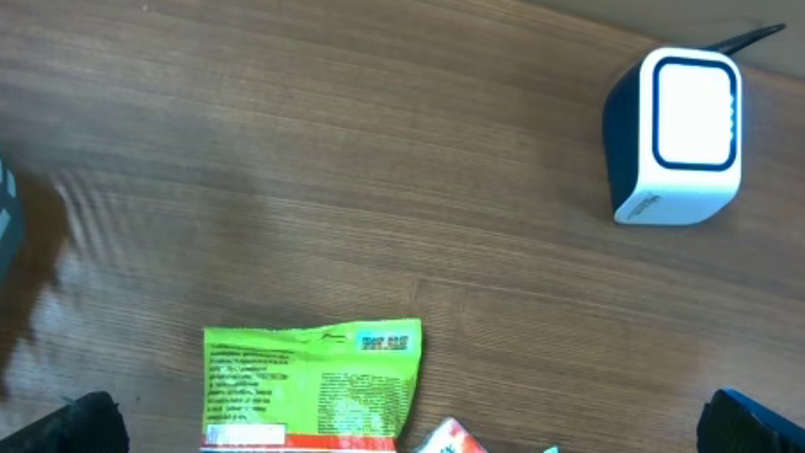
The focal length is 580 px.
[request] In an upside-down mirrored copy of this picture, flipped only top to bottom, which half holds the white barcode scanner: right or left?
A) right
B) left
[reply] A)
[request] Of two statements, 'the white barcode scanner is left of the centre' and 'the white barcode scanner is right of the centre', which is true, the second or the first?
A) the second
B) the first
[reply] A)
